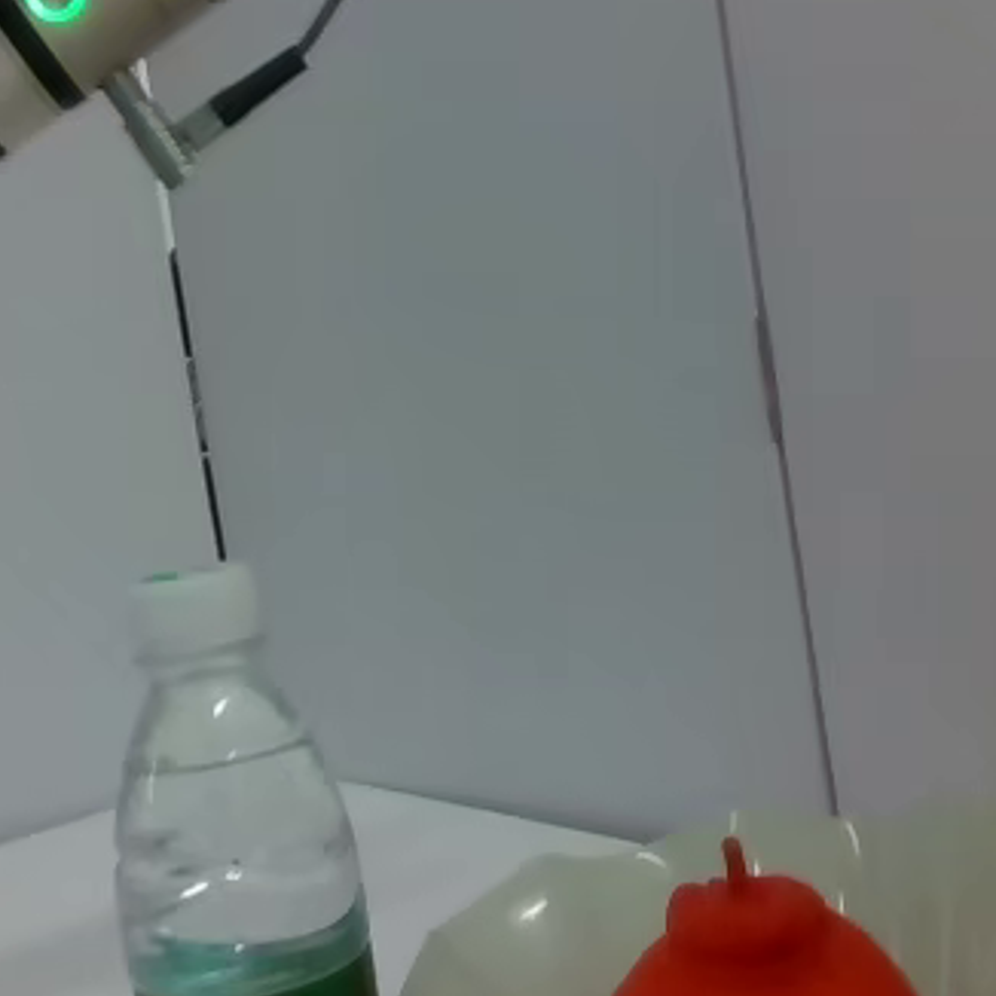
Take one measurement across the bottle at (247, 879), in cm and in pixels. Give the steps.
Actual size ≈ 5.9 cm
Edges: (118, 900), (360, 862)
Size in the image = √((360 − 118)² + (900 − 862)²) = 245 px
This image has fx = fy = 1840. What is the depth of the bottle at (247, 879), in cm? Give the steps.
Distance = focal length × actual size ÷ size in the image = 1840 × 5.9 ÷ 245 = 44.3 cm
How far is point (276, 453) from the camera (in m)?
0.956
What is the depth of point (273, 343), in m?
0.941
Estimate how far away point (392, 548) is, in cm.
88.7
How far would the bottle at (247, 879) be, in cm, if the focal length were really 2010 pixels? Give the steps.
Distance = focal length × actual size ÷ size in the image = 2010 × 5.9 ÷ 245 = 48.4 cm
